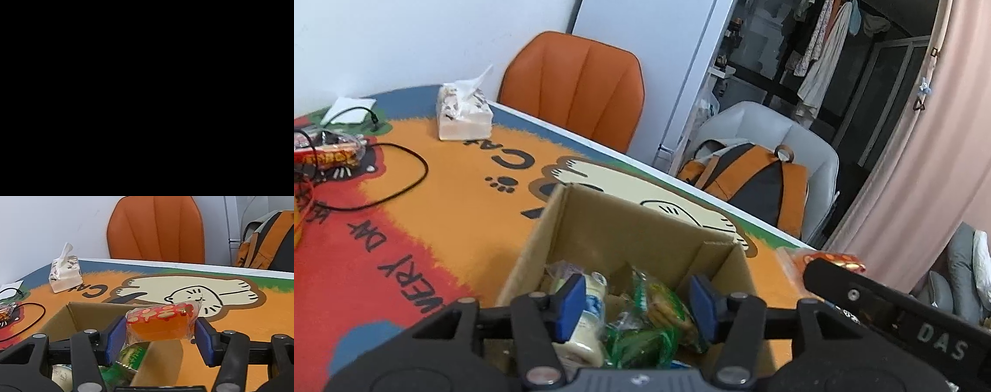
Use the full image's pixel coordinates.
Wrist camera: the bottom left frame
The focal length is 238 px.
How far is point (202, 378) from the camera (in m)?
0.278
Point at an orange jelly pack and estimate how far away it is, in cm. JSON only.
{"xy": [159, 325], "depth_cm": 13.3}
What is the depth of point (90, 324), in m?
0.316
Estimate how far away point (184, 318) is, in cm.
13.3
